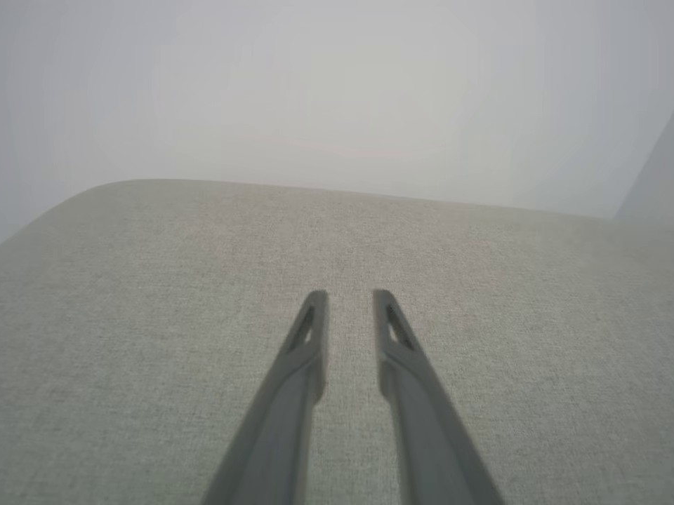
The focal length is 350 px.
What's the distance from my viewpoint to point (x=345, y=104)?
60.6 centimeters
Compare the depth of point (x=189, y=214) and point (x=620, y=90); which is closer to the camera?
point (x=189, y=214)
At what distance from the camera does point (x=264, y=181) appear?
69.0 centimeters
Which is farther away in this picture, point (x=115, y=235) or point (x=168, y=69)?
point (x=168, y=69)
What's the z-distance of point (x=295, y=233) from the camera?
36.2 centimeters
